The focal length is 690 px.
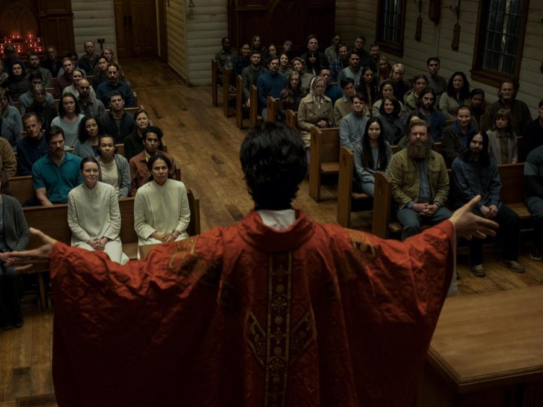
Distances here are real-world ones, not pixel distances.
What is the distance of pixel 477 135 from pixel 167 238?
2.65 meters

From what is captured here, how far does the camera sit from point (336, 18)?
13.7 m

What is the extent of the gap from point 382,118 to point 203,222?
213 cm

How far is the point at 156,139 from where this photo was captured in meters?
5.80

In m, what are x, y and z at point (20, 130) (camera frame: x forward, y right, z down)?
(7.02, -2.59, -0.75)

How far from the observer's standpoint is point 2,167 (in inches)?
237

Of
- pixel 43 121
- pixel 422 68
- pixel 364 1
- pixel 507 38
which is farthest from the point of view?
pixel 364 1

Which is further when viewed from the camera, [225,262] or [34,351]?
[34,351]

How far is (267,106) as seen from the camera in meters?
8.98

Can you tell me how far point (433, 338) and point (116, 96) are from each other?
5037 millimetres

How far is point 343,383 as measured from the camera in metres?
2.30

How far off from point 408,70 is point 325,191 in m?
4.80

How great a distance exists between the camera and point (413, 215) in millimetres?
5565

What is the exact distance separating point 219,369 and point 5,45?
441 inches

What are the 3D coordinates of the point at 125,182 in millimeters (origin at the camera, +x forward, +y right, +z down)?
(5752, -1230, -175)

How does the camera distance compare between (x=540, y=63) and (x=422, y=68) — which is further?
(x=422, y=68)

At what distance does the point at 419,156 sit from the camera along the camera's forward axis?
561cm

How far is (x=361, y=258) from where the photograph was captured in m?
2.29

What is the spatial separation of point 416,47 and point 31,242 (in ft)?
26.0

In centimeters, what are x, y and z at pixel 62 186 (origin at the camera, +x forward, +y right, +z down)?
(552, -169, -13)

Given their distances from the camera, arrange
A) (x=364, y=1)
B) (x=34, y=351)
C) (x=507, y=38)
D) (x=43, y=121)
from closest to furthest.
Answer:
1. (x=34, y=351)
2. (x=43, y=121)
3. (x=507, y=38)
4. (x=364, y=1)

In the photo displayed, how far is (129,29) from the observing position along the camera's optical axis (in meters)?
16.1

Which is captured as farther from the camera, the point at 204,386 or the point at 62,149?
the point at 62,149
